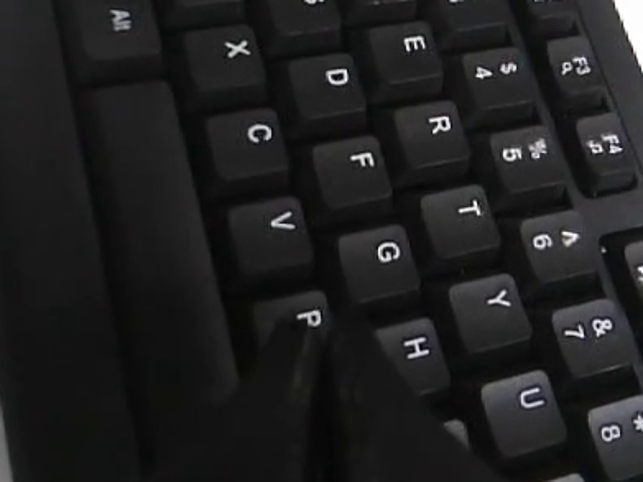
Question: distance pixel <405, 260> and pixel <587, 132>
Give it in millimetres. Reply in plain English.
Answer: My estimate is 53 mm.

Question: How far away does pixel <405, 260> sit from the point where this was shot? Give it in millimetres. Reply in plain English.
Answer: 158 mm from the camera.

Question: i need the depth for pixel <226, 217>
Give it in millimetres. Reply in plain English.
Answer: About 152 mm from the camera.

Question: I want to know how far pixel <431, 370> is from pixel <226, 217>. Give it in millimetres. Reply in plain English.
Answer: It's about 48 mm.

